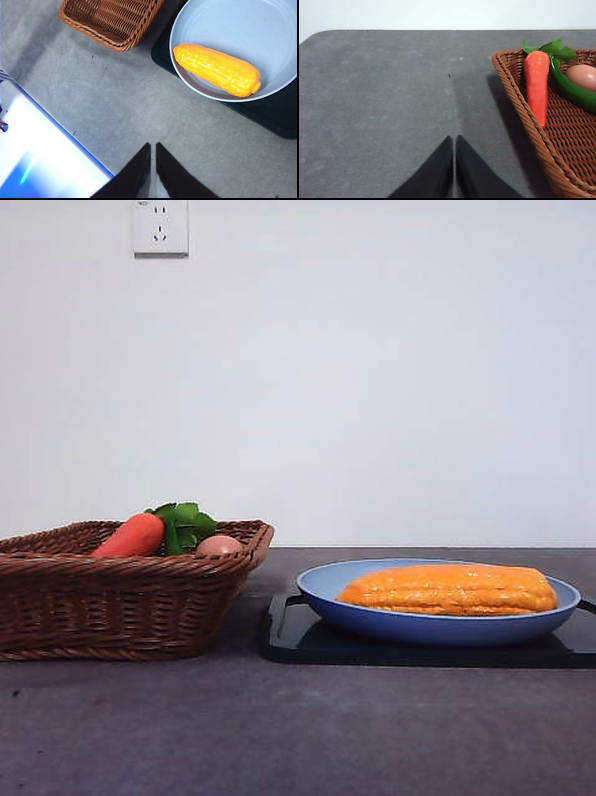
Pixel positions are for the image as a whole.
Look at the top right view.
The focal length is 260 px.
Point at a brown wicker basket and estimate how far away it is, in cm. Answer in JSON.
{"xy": [570, 143], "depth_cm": 31.3}
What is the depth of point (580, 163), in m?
0.283
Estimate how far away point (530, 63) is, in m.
0.387
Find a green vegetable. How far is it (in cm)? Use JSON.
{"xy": [593, 99], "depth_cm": 35.7}
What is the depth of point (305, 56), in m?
0.557
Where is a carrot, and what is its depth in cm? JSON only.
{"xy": [536, 85], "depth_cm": 35.9}
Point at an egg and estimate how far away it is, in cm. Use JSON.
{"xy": [586, 76], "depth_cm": 39.8}
